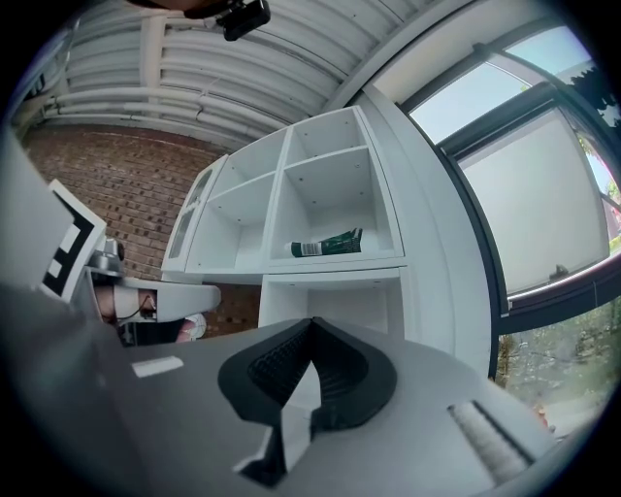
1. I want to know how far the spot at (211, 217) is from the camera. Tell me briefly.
Measured from the camera, the spot at (211, 217) is 57.1 centimeters away.
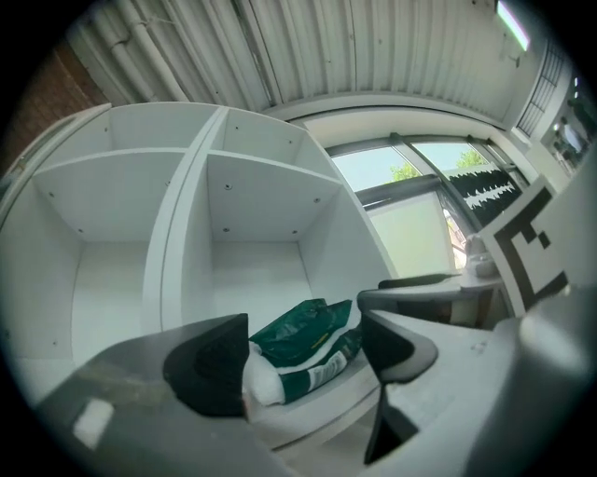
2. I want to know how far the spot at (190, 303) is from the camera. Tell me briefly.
Measured from the camera, the spot at (190, 303) is 10.1 centimeters away.
